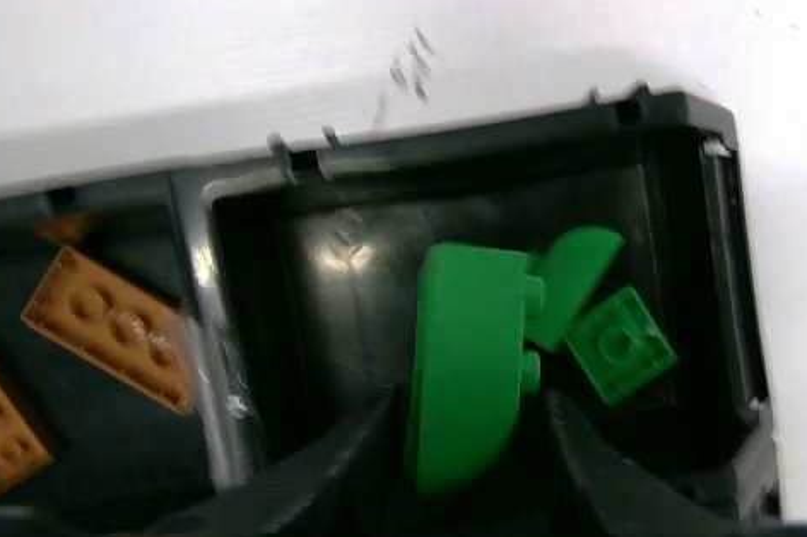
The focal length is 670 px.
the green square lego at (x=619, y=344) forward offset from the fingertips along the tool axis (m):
0.068
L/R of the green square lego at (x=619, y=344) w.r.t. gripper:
right
